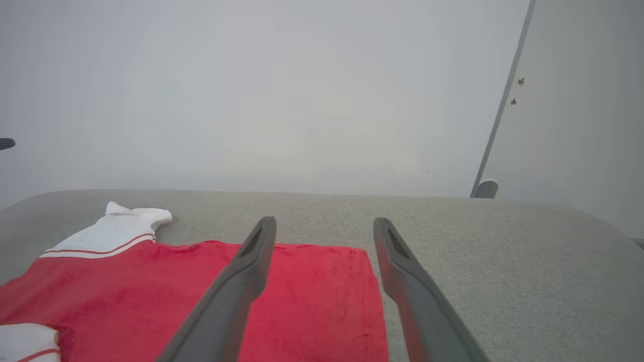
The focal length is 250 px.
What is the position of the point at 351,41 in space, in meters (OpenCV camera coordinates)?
(0.049, -0.231, 0.410)

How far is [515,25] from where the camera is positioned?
0.374m

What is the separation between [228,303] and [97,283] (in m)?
0.308

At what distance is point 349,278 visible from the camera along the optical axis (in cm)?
25.4

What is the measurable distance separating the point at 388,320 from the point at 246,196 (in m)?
0.279

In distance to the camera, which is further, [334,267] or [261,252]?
[334,267]

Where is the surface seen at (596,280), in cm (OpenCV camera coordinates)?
(28.1, 10.2, 24.1)

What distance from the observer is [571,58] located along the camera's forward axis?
0.401 meters

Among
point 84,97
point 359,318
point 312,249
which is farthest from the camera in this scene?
point 84,97

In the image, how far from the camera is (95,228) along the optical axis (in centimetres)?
34.7

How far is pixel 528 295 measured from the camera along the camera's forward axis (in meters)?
0.234

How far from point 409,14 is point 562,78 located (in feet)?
0.977

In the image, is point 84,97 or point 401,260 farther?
point 84,97

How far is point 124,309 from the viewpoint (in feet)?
0.788

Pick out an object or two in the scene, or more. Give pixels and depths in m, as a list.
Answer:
- small round metal fitting (486, 188): 0.554 m
- grey vertical strip (500, 111): 0.452 m
- plain pale wall (251, 100): 0.488 m

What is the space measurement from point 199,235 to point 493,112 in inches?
20.64

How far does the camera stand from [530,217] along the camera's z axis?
0.327 meters

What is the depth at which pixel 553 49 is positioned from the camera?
398mm
